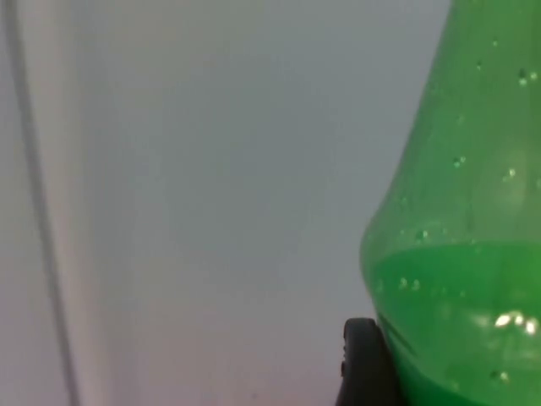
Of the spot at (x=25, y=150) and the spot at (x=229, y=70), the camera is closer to the spot at (x=25, y=150).
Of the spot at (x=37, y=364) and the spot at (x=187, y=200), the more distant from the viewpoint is the spot at (x=187, y=200).
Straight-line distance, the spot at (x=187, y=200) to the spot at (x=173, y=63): 73 mm.
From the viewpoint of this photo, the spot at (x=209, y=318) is 307 mm away.
